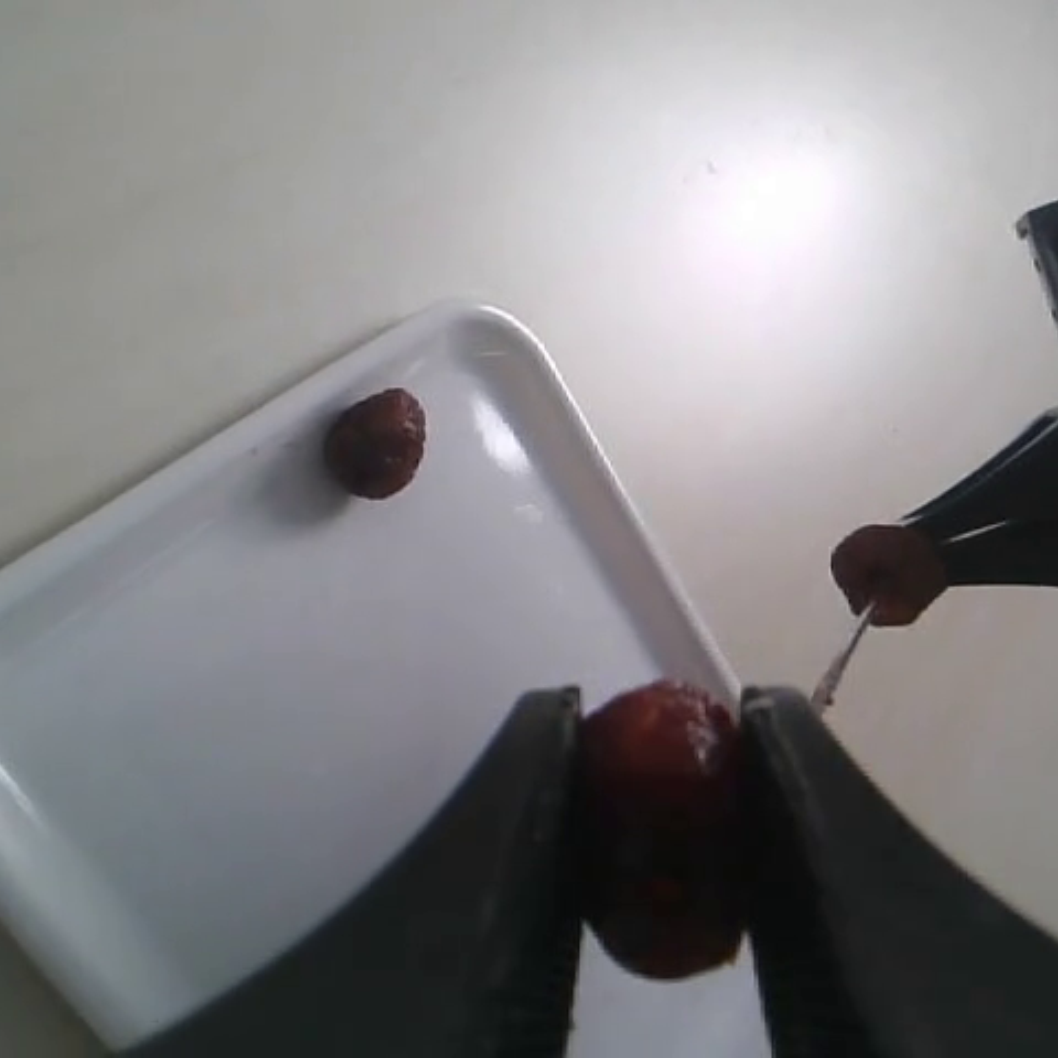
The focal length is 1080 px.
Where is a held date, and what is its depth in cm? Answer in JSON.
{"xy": [657, 838], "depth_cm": 10.6}
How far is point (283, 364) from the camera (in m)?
0.277
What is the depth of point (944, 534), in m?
0.273
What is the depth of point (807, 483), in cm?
43.5
